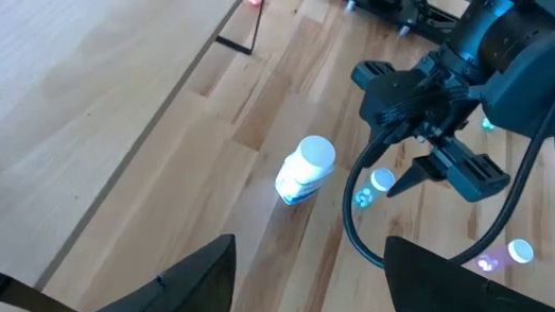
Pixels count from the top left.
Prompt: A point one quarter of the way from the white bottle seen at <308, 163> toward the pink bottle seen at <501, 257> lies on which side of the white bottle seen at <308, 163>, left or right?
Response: right

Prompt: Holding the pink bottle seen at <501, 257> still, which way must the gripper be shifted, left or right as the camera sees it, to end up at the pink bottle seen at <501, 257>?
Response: right

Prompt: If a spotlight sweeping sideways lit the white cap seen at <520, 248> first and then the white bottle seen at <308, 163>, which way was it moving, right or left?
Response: left

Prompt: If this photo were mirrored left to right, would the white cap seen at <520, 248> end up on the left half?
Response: yes

